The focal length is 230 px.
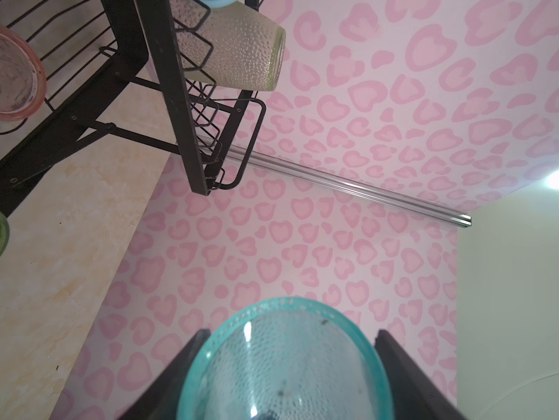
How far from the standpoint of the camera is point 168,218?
2.237 ft

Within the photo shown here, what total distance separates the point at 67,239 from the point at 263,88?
0.41 m

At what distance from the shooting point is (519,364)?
0.51m

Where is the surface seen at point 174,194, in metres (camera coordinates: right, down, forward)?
(-0.307, -0.041, 0.703)

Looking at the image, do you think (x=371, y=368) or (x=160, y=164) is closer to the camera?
(x=371, y=368)

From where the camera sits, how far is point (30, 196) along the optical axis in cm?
33.7

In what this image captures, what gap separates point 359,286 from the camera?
0.68 m

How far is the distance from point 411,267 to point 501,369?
28.7 cm

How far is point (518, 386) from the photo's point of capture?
0.50 meters

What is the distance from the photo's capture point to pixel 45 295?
398 millimetres

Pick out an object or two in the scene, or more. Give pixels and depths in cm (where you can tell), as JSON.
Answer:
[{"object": "frosted blue cup", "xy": [287, 366]}, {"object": "dish rack", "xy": [167, 91], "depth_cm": 16.5}]

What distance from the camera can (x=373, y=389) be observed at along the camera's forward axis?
2.62 inches

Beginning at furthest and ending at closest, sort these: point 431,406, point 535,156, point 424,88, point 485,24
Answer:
1. point 535,156
2. point 424,88
3. point 485,24
4. point 431,406

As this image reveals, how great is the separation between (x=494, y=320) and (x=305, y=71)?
739mm

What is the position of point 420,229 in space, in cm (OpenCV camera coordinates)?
(46.2, 6.1, 74.8)

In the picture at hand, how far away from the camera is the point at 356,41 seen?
15.03 inches

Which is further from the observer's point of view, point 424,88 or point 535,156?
point 535,156

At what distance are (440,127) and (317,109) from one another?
0.883 feet
